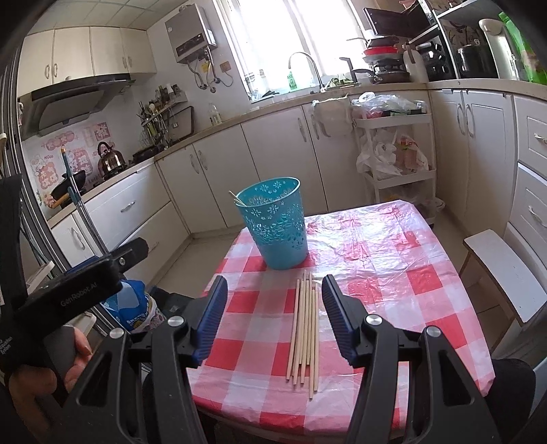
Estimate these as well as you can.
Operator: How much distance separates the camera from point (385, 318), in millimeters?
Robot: around 259 mm
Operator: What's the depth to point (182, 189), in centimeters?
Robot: around 145.5 cm
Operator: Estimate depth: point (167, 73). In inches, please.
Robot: around 54.8 in
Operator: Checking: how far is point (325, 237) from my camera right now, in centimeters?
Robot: around 48.4 cm
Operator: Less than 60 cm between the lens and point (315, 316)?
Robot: yes
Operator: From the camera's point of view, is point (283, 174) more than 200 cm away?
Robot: no
